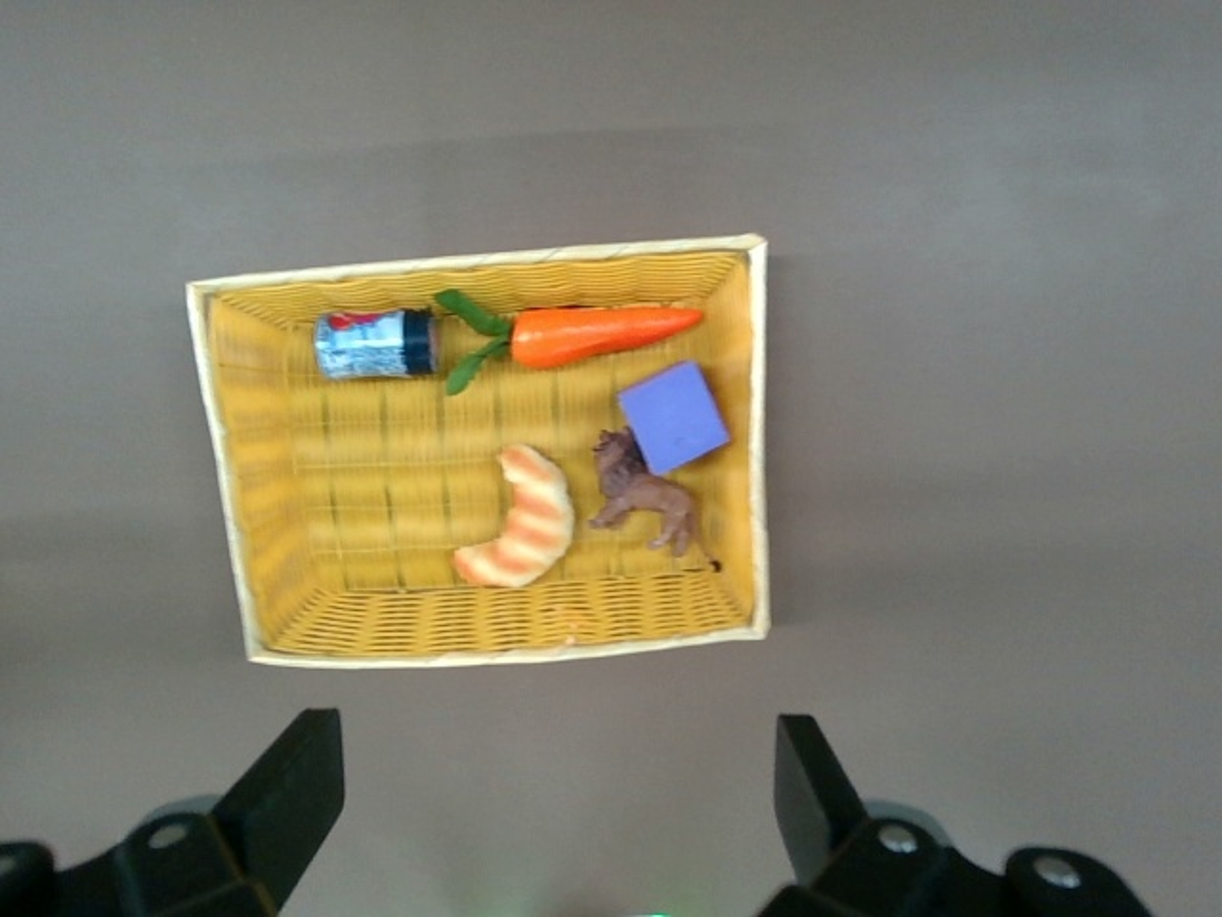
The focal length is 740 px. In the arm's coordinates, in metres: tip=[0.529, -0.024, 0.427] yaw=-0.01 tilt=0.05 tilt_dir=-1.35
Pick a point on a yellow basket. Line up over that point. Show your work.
Yellow basket: at (487, 457)
Going straight down, the gripper lands at: (590, 449)
Offset right in the image ≈ -0.081 m
Offset up in the image ≈ -0.005 m
Image right, in the arm's axes = (cos(yaw), sin(yaw)) = (cos(-0.01), sin(-0.01)) = (1.000, -0.010)
Image up, in the arm's axes = (-sin(yaw), cos(yaw)) = (0.010, 1.000)
Move = offset right · image right + offset up · image up = -0.081 · (1.000, -0.010) + (-0.005) · (0.010, 1.000) = (-0.081, -0.004) m
Goal = tip + move = (0.529, -0.024) + (-0.081, -0.004) = (0.448, -0.028) m
Length of the move = √((-0.081)² + (-0.004)²) = 0.081 m
Lined up to begin with (within 0.02 m)? 0.081 ≥ 0.02, so no
